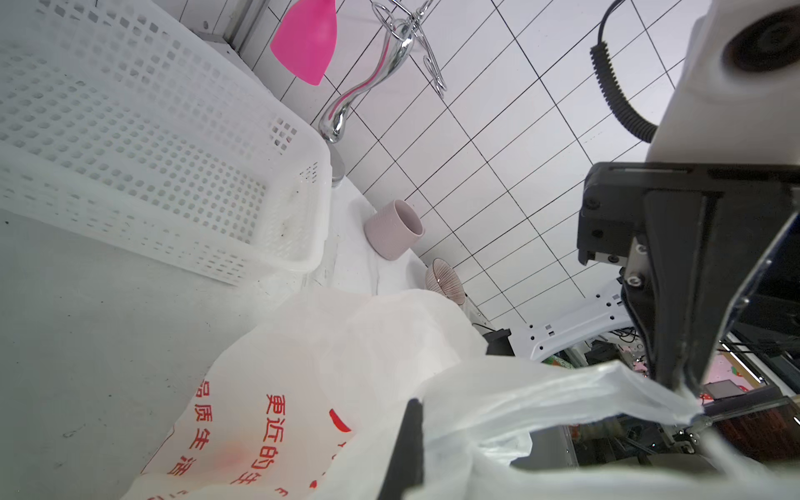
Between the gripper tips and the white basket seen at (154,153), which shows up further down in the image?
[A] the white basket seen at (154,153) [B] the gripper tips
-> [B] the gripper tips
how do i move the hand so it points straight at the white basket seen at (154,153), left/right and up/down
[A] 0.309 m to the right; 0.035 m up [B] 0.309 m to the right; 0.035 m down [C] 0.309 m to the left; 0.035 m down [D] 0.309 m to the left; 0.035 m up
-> [D] 0.309 m to the left; 0.035 m up
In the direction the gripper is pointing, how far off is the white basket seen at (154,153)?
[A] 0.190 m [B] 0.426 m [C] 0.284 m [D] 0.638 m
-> [C] 0.284 m
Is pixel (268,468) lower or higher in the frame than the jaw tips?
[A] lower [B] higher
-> [A] lower
